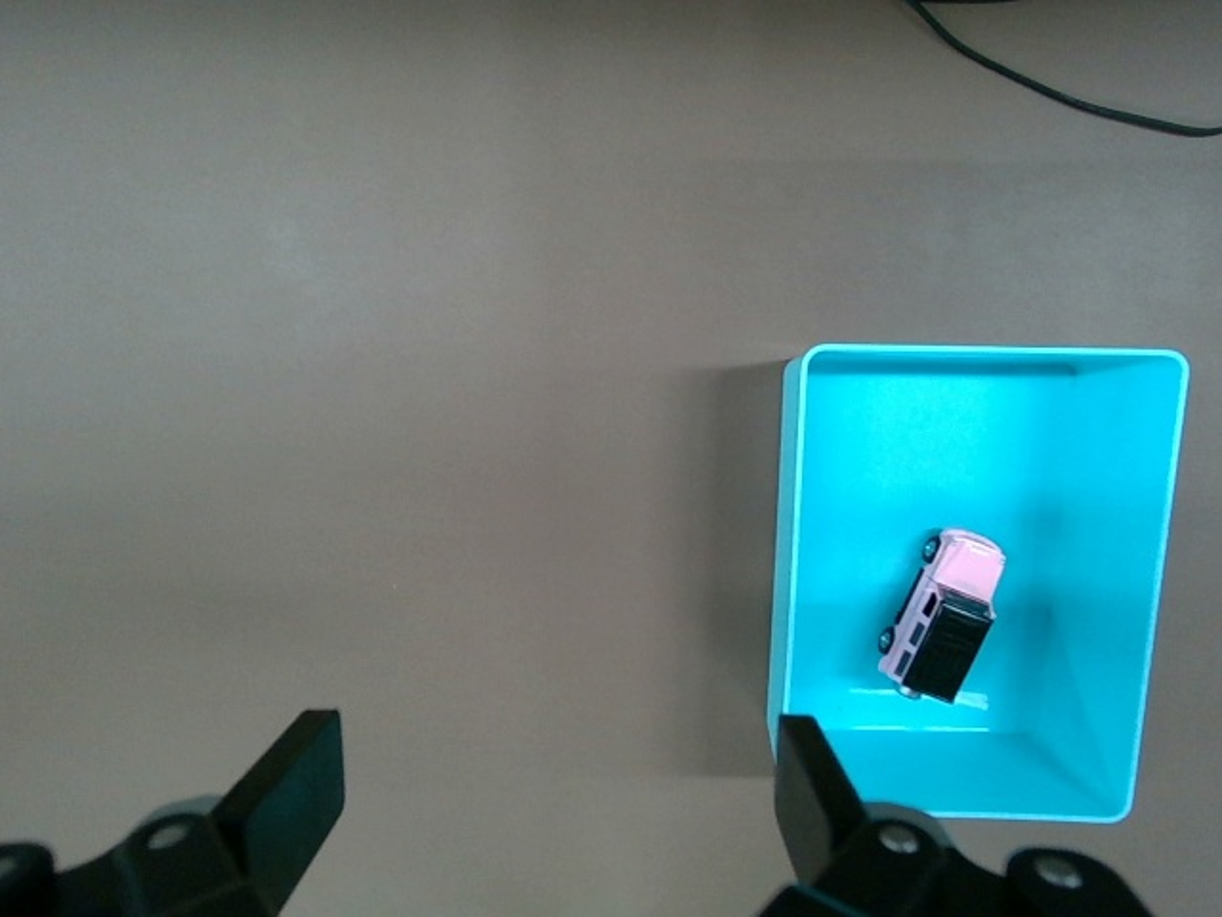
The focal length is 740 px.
<question>In a list sorted by decreasing x-coordinate, would an object exactly at the image centre come before or after the pink jeep toy?</question>
<answer>After.</answer>
<question>Would the pink jeep toy sit on the right once the photo is rotated through 180 degrees?</question>
<answer>No.</answer>
